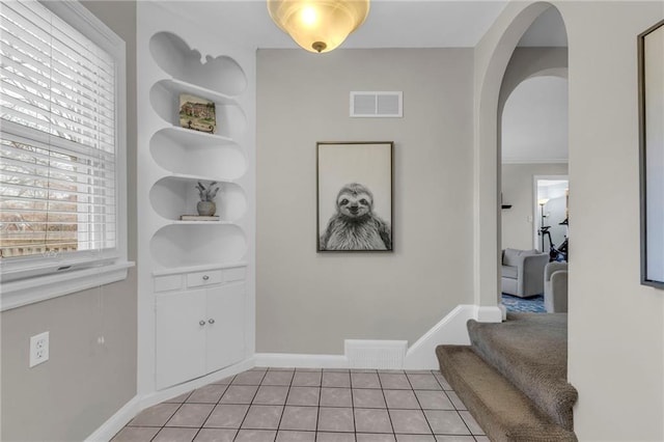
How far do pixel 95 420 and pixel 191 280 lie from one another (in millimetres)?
894

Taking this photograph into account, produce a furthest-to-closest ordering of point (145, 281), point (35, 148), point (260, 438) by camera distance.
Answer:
point (145, 281) > point (260, 438) > point (35, 148)

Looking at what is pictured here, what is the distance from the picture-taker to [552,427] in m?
1.46

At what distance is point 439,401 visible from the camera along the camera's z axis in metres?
2.09

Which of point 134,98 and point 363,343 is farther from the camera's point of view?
point 363,343

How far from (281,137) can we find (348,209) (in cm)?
82

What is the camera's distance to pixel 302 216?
2.57 m

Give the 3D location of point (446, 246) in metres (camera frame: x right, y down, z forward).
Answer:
(0.95, 0.21, 2.55)

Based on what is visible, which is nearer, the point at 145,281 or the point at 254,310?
the point at 145,281

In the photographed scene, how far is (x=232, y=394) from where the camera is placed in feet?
7.07

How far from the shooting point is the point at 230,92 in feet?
8.58

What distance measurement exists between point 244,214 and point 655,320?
7.78ft

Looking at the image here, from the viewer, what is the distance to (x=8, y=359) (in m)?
1.22

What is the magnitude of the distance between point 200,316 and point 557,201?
32.2 ft

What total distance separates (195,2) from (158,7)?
26 centimetres

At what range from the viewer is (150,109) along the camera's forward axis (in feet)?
6.77

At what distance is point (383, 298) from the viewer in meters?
2.57

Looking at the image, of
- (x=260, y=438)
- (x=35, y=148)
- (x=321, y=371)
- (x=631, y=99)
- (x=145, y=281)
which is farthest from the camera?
(x=321, y=371)

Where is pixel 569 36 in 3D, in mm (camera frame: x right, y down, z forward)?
(1113, -864, 1439)

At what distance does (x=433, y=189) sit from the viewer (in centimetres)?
255

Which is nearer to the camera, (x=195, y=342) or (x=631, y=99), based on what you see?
(x=631, y=99)

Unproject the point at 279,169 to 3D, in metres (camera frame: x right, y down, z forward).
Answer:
(-0.44, -0.43, 2.57)

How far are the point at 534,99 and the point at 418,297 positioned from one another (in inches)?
116
